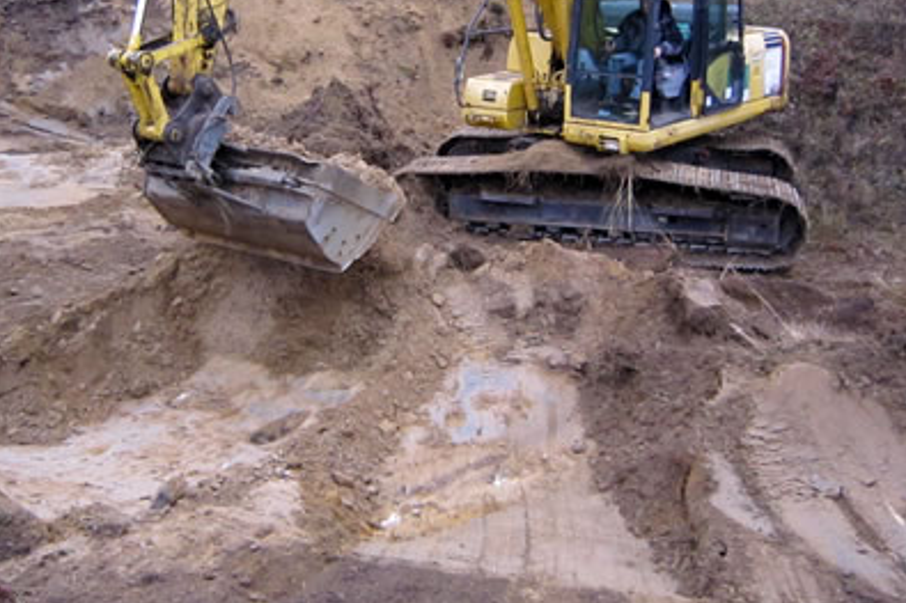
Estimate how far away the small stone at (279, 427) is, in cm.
627.0
